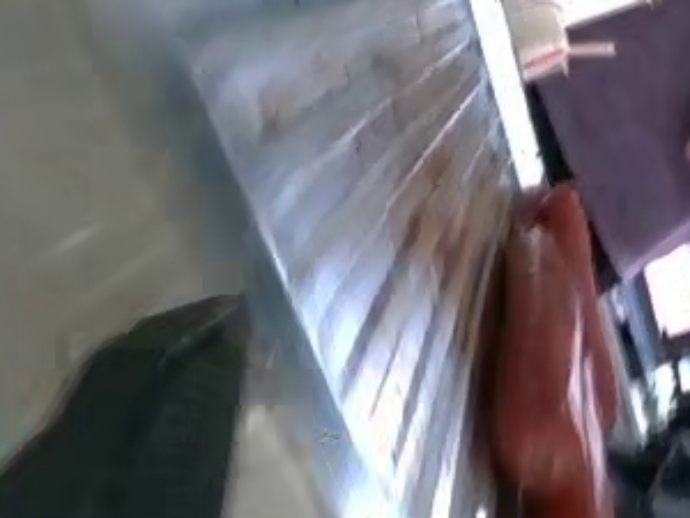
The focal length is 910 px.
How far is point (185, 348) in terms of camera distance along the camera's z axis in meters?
0.08

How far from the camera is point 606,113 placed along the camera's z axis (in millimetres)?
858

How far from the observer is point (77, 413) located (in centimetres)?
7.5

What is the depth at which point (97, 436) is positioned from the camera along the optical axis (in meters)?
0.07

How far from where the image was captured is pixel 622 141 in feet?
2.83
